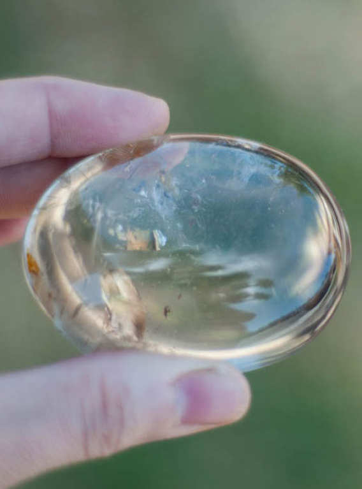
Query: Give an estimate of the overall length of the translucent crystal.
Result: 2.6 inches
